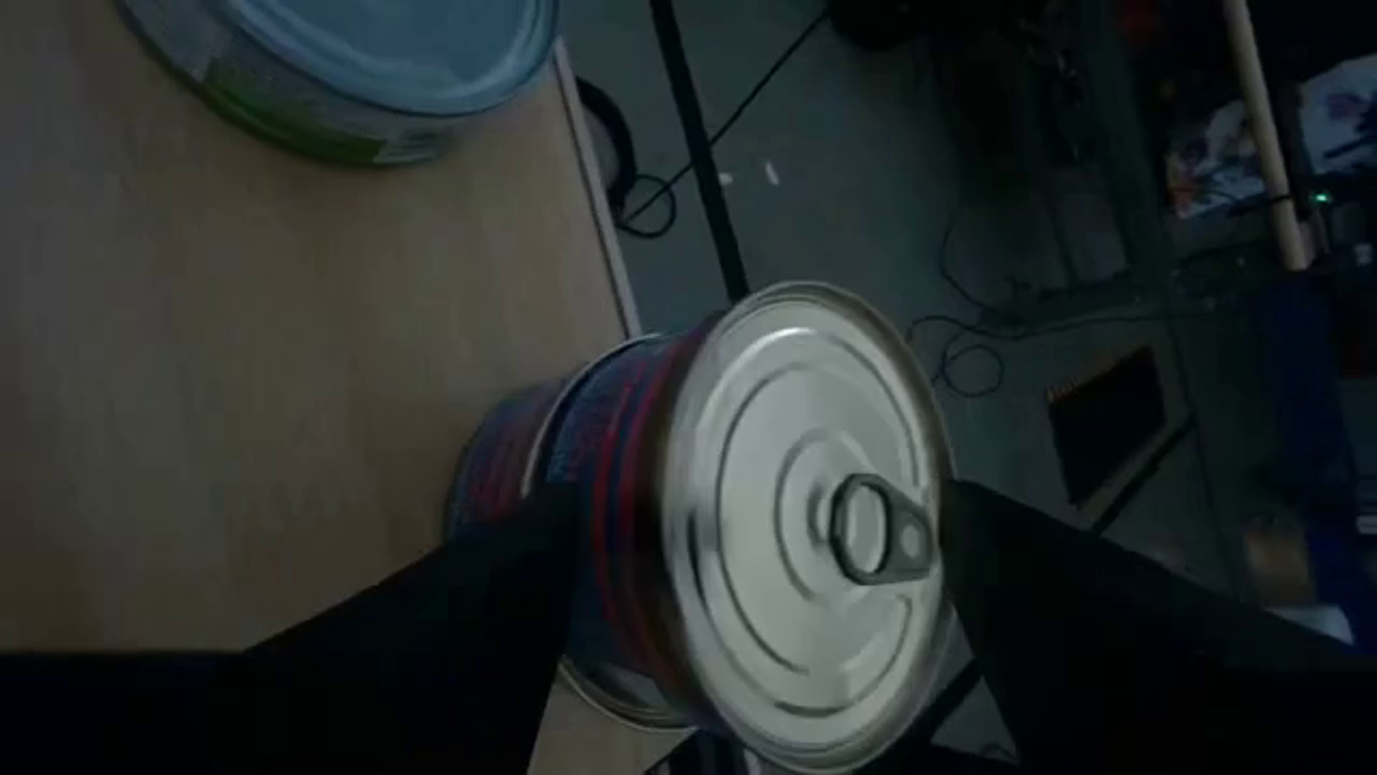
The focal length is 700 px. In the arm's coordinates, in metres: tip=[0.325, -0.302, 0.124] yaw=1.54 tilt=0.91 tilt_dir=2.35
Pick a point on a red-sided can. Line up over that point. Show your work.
Red-sided can: at (751, 537)
Where the gripper would land: (759, 510)
Offset right in the picture ≈ -0.001 m
Offset up in the picture ≈ -0.004 m
Picture right, in the arm's axes = (cos(yaw), sin(yaw)) = (cos(1.54), sin(1.54)) = (0.031, 1.000)
Picture up, in the arm's axes = (-sin(yaw), cos(yaw)) = (-1.000, 0.031)
Move = offset right · picture right + offset up · picture up = -0.001 · (0.031, 1.000) + (-0.004) · (-1.000, 0.031) = (0.004, -0.001) m
New position = tip + move = (0.325, -0.302) + (0.004, -0.001) = (0.329, -0.303) m
Distance to move = √(0.004² + (-0.001)²) = 0.004 m
Lined up before moving (within 0.02 m)? 0.004 < 0.02, so yes
